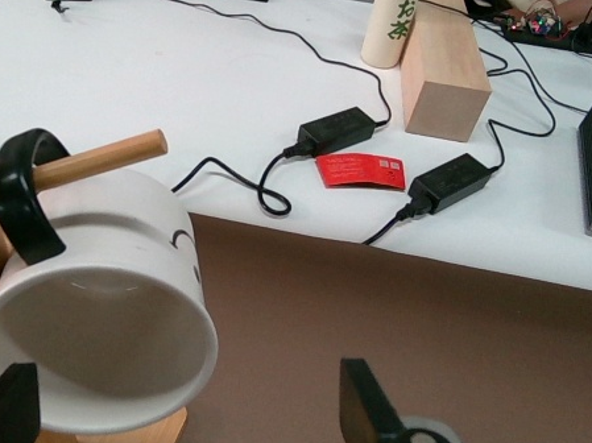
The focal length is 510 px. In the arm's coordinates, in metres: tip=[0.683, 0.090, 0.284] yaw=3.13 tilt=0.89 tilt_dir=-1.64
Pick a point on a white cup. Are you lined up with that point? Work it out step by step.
White cup: pixel (110, 318)
Going straight down, the gripper lands: below the picture
Offset right in the picture ≈ -0.044 m
Offset up in the picture ≈ 0.063 m
Picture right, in the arm's axes = (cos(yaw), sin(yaw)) = (cos(3.13), sin(3.13)) = (-1.000, 0.012)
Picture up, in the arm's axes = (-sin(yaw), cos(yaw)) = (-0.012, -1.000)
Move = offset right · picture right + offset up · picture up = -0.044 · (-1.000, 0.012) + 0.063 · (-0.012, -1.000) = (0.043, -0.064) m
Target = tip + move = (0.683, 0.090) + (0.043, -0.064) = (0.726, 0.026) m
Length of the move = √(0.043² + (-0.064)²) = 0.077 m
Lined up (within 0.02 m)? 0.077 ≥ 0.02, so no
